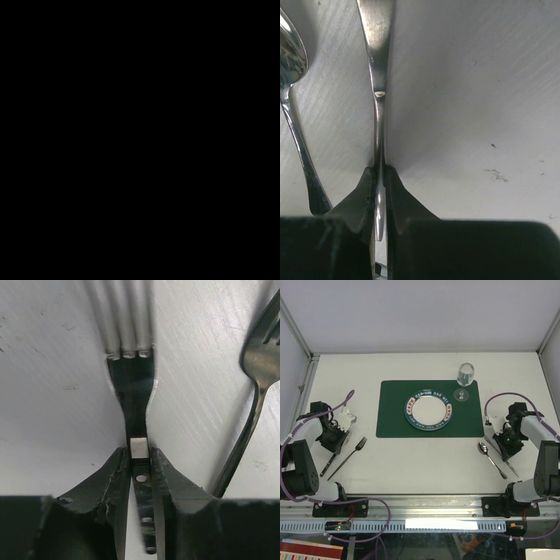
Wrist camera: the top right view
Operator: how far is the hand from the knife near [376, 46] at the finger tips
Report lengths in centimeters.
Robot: Close to 7.5 cm.
